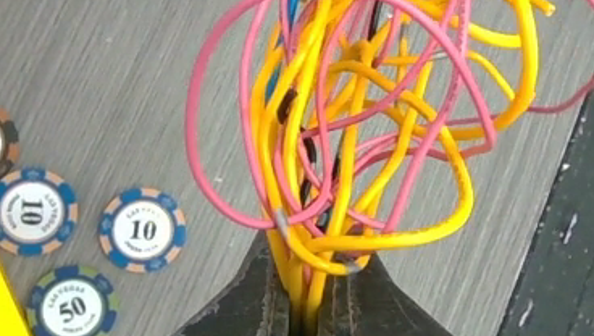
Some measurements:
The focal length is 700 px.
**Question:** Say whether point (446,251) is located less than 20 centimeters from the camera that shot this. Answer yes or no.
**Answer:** no

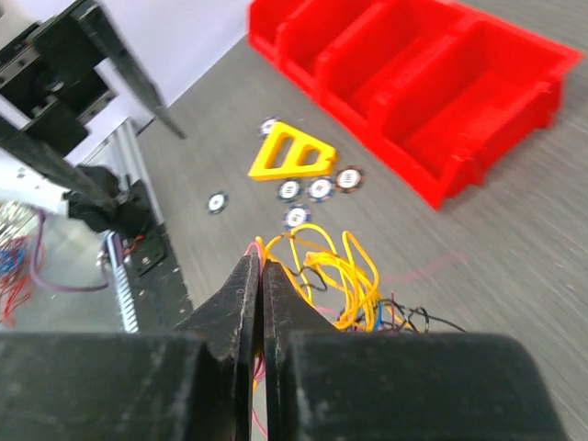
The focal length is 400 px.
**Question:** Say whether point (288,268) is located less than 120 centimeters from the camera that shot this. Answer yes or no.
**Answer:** yes

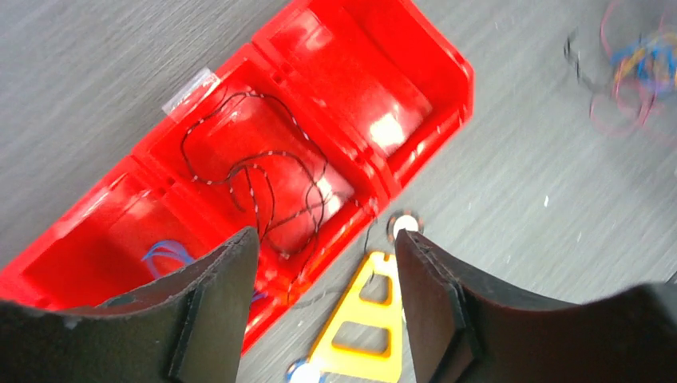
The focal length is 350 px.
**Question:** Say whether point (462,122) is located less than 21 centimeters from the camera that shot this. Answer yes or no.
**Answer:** no

